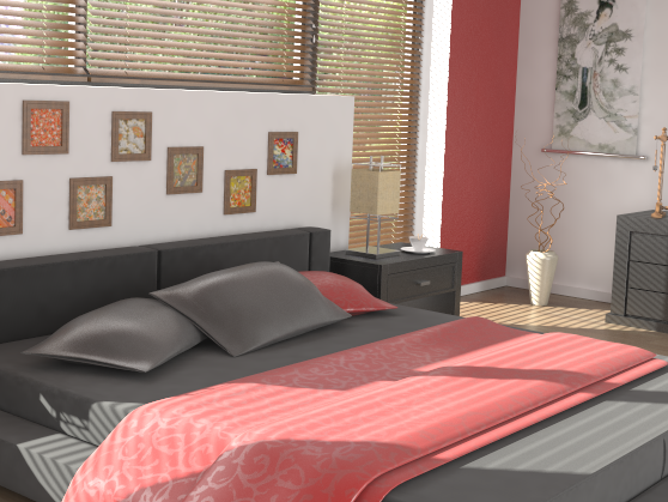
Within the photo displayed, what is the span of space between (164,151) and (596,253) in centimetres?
317

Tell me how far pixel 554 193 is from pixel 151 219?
10.3 ft

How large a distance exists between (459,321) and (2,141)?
1.82 m

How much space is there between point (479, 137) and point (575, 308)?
3.92 ft

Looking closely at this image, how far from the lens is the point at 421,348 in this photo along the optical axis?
3.73m

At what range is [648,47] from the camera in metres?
6.21

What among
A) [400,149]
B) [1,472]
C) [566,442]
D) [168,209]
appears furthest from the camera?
[400,149]

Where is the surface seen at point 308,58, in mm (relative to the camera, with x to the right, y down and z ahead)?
(-135, -1010, 5524)

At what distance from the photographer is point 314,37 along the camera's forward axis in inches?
217

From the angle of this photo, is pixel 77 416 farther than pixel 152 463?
Yes

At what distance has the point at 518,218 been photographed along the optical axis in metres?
6.88

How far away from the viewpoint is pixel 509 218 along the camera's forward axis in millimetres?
6922

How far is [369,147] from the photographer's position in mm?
5976

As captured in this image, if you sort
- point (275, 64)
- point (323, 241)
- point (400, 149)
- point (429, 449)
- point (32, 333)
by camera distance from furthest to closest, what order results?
point (400, 149), point (275, 64), point (323, 241), point (32, 333), point (429, 449)

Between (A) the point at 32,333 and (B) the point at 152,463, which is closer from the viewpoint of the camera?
(B) the point at 152,463

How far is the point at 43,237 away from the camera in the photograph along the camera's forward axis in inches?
159

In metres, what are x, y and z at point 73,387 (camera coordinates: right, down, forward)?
(-0.78, 0.41, 3.21)

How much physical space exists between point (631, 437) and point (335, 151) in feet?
8.90

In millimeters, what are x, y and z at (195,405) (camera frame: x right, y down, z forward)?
(-382, 426, 2974)

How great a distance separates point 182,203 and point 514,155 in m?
2.96

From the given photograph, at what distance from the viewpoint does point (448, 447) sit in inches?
107

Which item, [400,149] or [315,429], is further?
[400,149]

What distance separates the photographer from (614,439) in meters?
2.91
